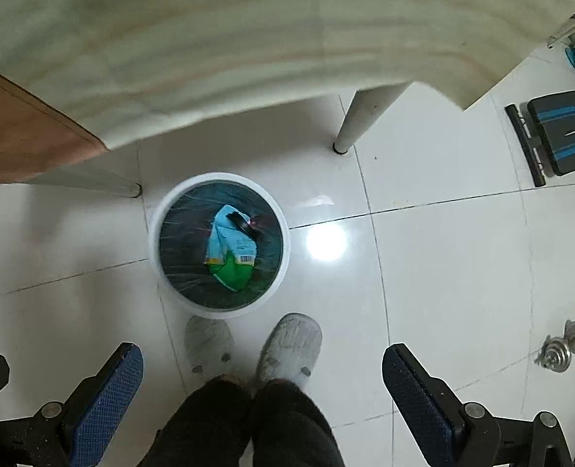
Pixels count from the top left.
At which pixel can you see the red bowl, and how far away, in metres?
No red bowl in this image
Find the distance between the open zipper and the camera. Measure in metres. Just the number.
Open zipper not found
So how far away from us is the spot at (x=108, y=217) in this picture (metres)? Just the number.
0.747
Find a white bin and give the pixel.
(x=284, y=262)
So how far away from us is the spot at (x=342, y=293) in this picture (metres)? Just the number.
0.751
